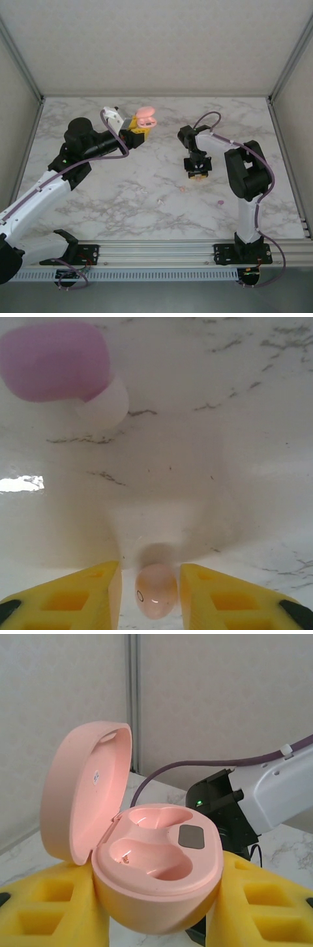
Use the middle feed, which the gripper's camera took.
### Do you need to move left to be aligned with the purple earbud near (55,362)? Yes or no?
Yes.

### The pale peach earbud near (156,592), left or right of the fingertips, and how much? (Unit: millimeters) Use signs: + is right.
1

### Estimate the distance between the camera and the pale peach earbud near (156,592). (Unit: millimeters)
90

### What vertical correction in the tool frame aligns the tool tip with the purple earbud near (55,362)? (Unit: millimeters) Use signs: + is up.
71

